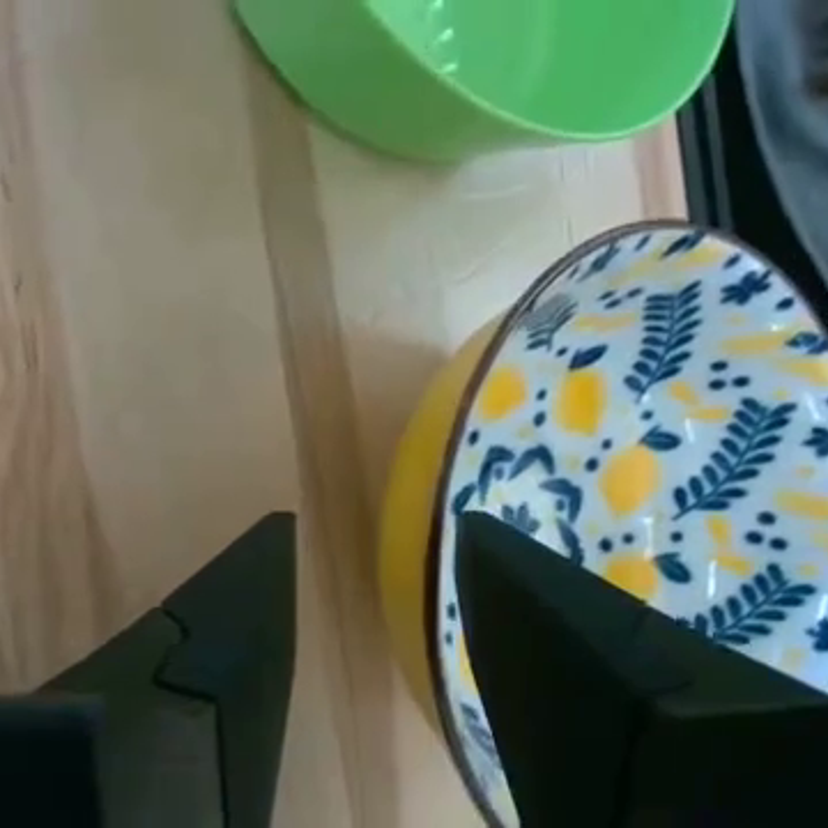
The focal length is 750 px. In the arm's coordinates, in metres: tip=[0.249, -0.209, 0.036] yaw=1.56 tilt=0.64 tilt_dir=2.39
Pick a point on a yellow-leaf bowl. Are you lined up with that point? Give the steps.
Yellow-leaf bowl: pixel (654, 497)
Going straight down, the gripper lands at: (260, 539)
Gap right in the image ≈ 0.087 m
Gap up in the image ≈ 0.008 m
Image right, in the arm's axes = (cos(yaw), sin(yaw)) = (cos(1.56), sin(1.56)) = (0.011, 1.000)
Image up, in the arm's axes = (-sin(yaw), cos(yaw)) = (-1.000, 0.011)
Move = gap right * image right + gap up * image up = 0.087 * (0.011, 1.000) + 0.008 * (-1.000, 0.011) = (-0.007, 0.087) m
Goal = tip + move = (0.249, -0.209) + (-0.007, 0.087) = (0.242, -0.122) m
Length of the move = sqrt((-0.007)^2 + 0.087^2) = 0.087 m
Lined up (within 0.02 m)? 0.087 >= 0.02, so no
